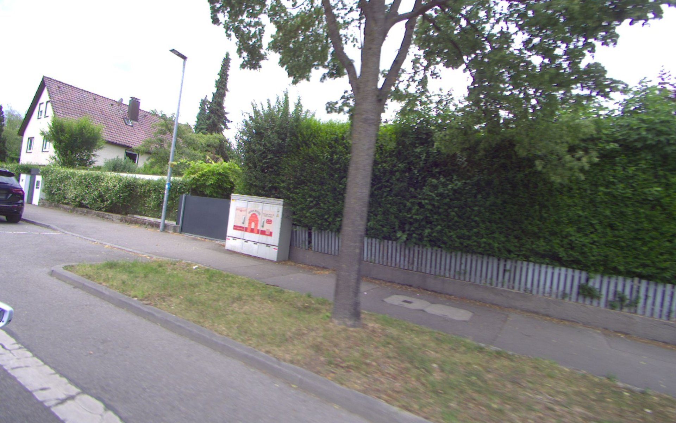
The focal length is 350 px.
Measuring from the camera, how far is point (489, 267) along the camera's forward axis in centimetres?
750

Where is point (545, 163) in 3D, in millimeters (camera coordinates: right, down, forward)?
(3571, -964, 6017)

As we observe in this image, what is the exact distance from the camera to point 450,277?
25.0 ft

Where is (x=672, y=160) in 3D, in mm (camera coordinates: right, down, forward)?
(5496, -955, 5737)

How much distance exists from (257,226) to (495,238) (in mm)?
6078

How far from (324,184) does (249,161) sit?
8.97ft

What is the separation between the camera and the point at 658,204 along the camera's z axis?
19.0ft

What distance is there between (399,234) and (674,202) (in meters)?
4.69

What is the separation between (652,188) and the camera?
5777 mm

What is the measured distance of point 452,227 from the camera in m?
7.47

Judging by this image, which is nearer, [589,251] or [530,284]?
[589,251]

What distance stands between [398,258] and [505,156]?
10.2ft

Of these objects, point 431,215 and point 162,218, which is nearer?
point 431,215

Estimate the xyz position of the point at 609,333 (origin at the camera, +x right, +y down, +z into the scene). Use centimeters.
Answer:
(461, 186, 594)

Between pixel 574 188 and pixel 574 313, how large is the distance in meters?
2.21

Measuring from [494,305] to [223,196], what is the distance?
430 inches

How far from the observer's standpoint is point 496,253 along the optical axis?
703cm

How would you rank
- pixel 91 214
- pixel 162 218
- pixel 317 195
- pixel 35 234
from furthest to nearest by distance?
pixel 91 214 > pixel 162 218 > pixel 35 234 > pixel 317 195

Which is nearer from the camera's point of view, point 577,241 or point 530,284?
point 577,241

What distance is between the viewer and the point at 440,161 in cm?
764

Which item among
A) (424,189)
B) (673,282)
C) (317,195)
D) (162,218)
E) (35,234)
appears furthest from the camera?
(162,218)

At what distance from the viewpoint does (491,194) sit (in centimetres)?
712

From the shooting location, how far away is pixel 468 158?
7.45m
